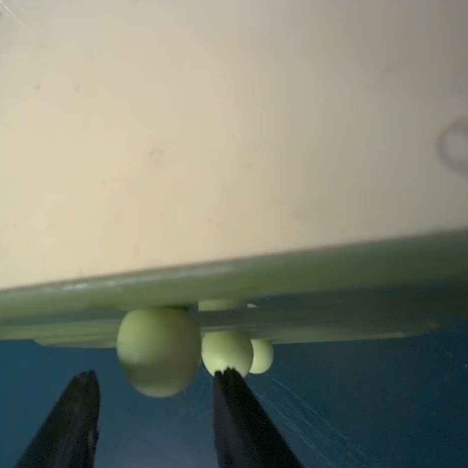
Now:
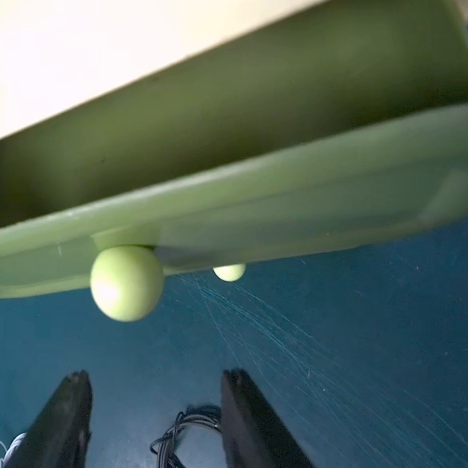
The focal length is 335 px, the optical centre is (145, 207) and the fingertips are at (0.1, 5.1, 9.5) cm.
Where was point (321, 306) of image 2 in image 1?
[356, 400]
